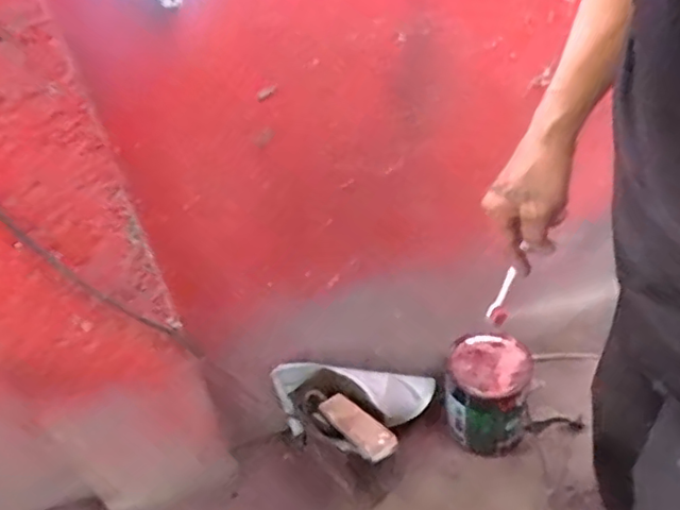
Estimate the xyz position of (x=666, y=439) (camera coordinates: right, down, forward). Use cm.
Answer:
(26.1, 14.7, 51.4)

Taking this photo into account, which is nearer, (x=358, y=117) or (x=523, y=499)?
(x=358, y=117)

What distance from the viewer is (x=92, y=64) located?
0.729 metres

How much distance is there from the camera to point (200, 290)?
0.970 m

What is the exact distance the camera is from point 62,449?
3.463 ft

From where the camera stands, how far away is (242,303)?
40.59 inches

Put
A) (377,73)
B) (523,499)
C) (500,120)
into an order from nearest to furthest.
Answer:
1. (377,73)
2. (500,120)
3. (523,499)

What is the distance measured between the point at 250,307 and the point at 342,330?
203 mm

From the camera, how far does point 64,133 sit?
704 millimetres

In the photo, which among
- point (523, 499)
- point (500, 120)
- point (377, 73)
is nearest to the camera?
point (377, 73)

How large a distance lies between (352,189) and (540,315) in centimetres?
53.9

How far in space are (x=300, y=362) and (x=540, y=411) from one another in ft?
1.616

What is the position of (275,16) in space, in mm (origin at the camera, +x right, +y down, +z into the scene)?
(-73, -272, 735)

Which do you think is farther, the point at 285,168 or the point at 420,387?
the point at 420,387

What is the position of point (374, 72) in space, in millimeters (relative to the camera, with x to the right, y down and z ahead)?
(46, -241, 852)

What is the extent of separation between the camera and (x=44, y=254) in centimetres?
79.2

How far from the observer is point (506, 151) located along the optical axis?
0.996 metres

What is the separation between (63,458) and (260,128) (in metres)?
0.657

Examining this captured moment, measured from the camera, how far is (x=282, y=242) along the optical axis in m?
0.997

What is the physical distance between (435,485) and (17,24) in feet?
3.394

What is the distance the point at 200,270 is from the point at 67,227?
22.2 centimetres

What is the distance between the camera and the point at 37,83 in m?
0.666

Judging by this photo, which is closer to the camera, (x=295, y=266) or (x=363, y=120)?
(x=363, y=120)
